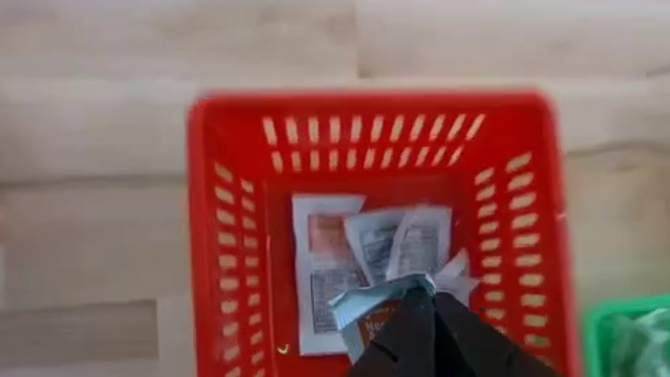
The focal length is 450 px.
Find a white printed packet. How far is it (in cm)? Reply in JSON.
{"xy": [326, 265], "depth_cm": 17.7}
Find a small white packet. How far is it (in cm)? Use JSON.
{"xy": [421, 243], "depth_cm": 18.4}
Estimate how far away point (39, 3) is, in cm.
17.8
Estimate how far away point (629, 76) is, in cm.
21.9
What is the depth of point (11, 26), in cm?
17.6
